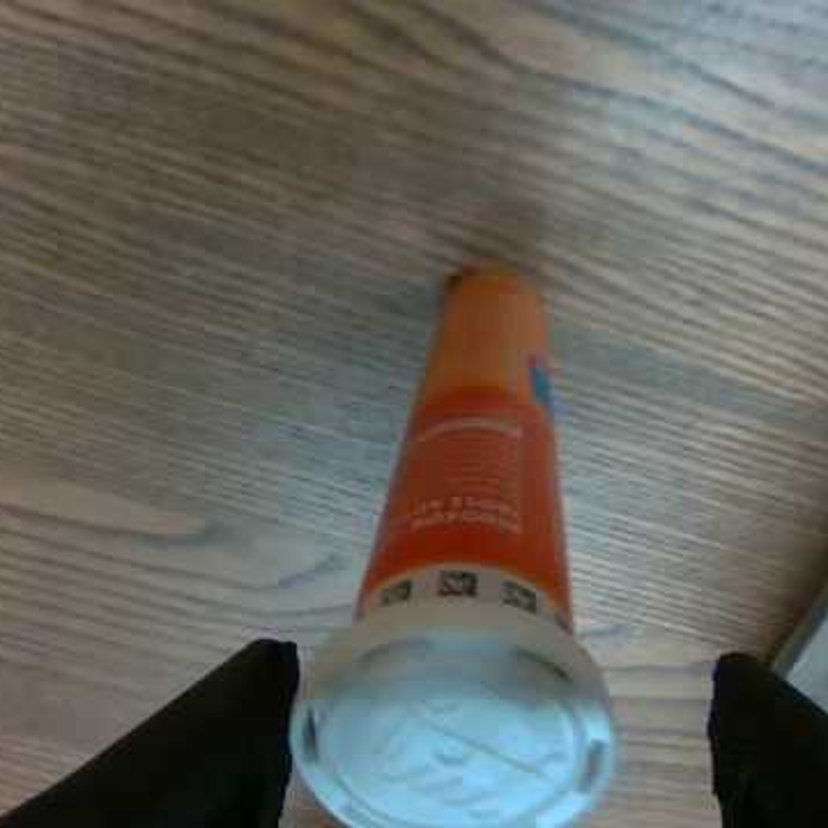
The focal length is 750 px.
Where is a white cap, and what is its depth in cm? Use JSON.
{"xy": [449, 723], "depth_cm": 7.9}
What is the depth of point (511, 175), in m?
0.183
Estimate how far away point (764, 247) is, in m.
0.189
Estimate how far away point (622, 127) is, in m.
0.177
